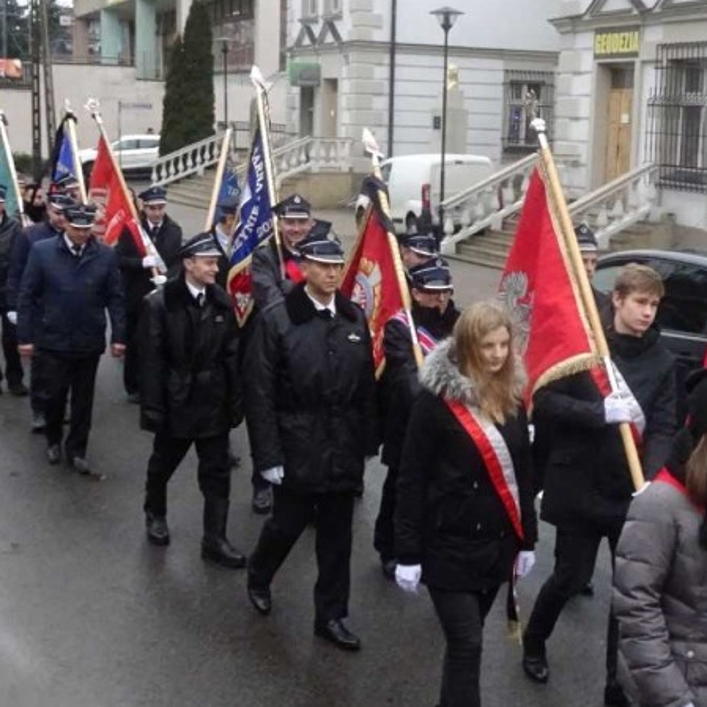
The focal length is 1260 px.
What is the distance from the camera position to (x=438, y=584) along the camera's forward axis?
4544 mm

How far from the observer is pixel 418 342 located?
6.56 metres

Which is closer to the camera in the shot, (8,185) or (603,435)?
(603,435)

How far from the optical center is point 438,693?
5.48 metres

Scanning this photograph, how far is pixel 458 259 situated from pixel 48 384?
558 inches

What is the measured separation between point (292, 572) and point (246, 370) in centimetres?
161

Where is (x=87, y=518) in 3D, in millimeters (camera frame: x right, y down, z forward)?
(-1645, 1026, 7999)

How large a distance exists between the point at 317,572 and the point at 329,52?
27965 mm

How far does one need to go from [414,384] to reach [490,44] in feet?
89.4

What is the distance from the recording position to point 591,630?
6.19m

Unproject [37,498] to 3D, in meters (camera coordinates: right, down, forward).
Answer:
(-2.06, 0.94, 8.43)

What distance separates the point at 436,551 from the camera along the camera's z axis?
453cm

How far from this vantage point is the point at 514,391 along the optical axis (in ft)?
15.3

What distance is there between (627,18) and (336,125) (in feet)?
43.5

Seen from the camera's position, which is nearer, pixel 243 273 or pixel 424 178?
pixel 243 273

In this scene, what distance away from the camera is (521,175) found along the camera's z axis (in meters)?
25.8

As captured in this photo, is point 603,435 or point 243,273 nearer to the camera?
point 603,435

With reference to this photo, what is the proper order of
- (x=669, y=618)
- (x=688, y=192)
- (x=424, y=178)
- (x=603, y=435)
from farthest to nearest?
(x=424, y=178) > (x=688, y=192) > (x=603, y=435) > (x=669, y=618)

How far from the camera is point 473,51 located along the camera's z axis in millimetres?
32070

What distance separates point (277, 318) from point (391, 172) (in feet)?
69.7

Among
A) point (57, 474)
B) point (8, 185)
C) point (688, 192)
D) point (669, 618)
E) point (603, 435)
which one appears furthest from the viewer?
point (688, 192)

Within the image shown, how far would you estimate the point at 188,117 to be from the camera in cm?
4004

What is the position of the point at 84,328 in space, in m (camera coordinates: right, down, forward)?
(-1.87, -0.18, 8.98)
